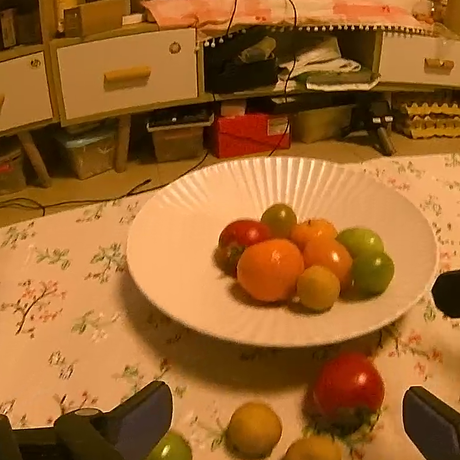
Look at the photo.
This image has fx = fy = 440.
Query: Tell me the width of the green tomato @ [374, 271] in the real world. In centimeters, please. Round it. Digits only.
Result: 3
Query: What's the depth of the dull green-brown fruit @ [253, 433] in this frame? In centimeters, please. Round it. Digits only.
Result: 21
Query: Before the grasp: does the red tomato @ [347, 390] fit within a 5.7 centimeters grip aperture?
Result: Yes
